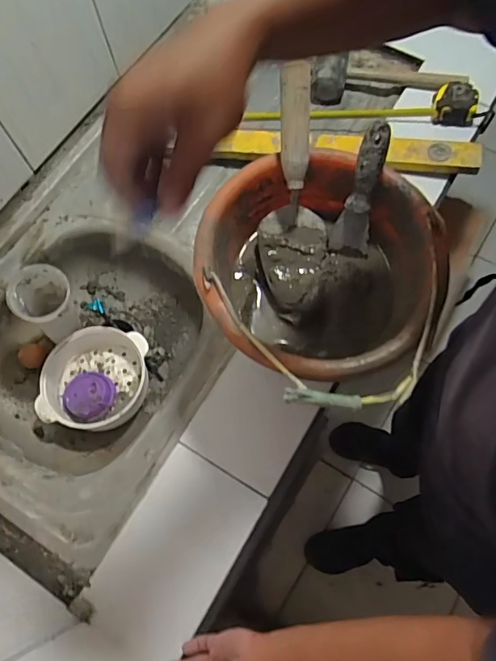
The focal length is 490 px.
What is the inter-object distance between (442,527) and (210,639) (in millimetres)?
300

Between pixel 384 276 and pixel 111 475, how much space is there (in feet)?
1.53

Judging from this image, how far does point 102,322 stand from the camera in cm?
90.3

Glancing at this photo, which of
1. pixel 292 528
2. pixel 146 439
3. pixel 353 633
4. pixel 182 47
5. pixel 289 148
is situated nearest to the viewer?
pixel 182 47

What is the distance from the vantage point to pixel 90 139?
898 mm

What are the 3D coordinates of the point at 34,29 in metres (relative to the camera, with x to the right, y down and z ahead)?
(-0.325, -0.458, 0.744)

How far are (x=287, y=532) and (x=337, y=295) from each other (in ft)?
2.92

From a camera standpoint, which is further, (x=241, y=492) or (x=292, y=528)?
(x=292, y=528)

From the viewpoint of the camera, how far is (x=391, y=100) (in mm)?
912

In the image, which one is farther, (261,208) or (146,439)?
(146,439)

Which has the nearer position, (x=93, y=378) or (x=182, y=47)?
(x=182, y=47)

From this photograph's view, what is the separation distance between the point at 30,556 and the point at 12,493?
9.1 centimetres

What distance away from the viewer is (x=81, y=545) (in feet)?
2.15

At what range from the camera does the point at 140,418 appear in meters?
0.82

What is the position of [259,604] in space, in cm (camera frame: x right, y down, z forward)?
(3.0, 69.4, 124.0)

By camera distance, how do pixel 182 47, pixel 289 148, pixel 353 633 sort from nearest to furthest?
pixel 182 47 < pixel 353 633 < pixel 289 148

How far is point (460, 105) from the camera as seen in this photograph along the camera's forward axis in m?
0.83

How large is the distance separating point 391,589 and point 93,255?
1.07 metres

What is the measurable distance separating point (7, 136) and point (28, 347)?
0.35m

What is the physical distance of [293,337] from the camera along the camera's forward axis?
628 millimetres

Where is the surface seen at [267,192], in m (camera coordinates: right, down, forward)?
(0.026, -0.178, 0.633)

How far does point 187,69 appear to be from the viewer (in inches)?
10.78

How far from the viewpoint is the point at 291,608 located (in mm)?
1242
